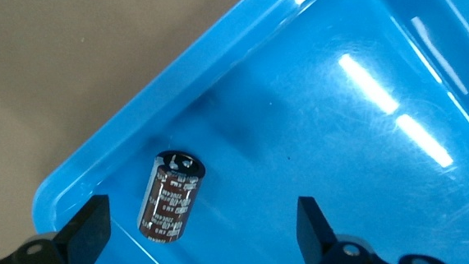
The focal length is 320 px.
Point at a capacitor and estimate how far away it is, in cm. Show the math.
Location: (172, 196)
Edges: (158, 242), (183, 152)
Size in pixels = √((183 − 158)² + (242 − 152)²) = 93 px
True size ≈ 5.2 cm
Distance = focal length × true size / size in pixels = 320 × 5.2 / 93 = 17.9 cm
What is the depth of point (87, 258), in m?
0.127
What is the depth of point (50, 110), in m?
0.203
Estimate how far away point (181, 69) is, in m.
0.155
